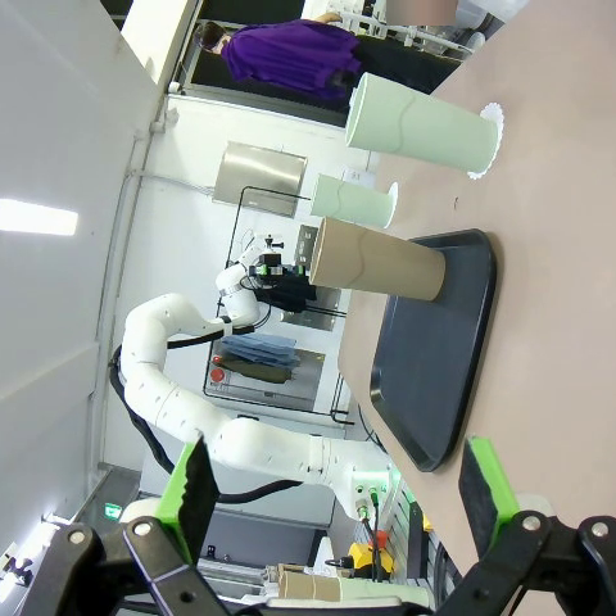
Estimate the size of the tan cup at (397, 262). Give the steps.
Real size ≈ 16.2 cm
Opposite edges: (313, 250), (444, 269)
Size in the image = sqrt((444 - 313)^2 + (269 - 250)^2) = 132 px
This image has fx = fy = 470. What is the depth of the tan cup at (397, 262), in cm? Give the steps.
Distance from the camera = focal length * real size / size in the image = 470 * 16.2 / 132 = 57.7 cm
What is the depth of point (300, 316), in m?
4.33
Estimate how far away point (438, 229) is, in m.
0.62
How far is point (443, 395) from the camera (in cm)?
49.0
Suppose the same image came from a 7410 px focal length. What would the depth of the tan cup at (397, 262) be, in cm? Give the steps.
Distance from the camera = focal length * real size / size in the image = 7410 * 16.2 / 132 = 909.4 cm
